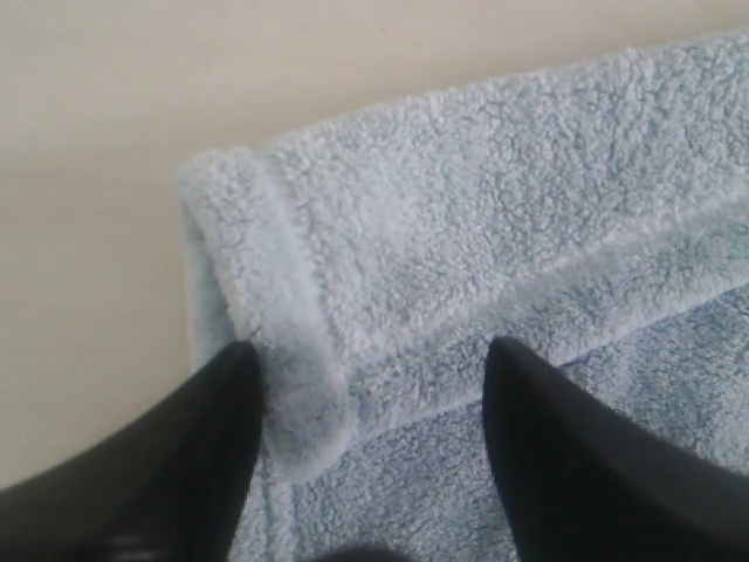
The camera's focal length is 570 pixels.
Before grasping the towel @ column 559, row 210, what lateral and vertical alignment move is needed? Report lengths in mm. No need to be exact. Right: 46 millimeters, then up: 31 millimeters.
What advance is still needed to bring the fingertips level with the towel? Report lengths in mm. No need to be exact. 42 millimeters.
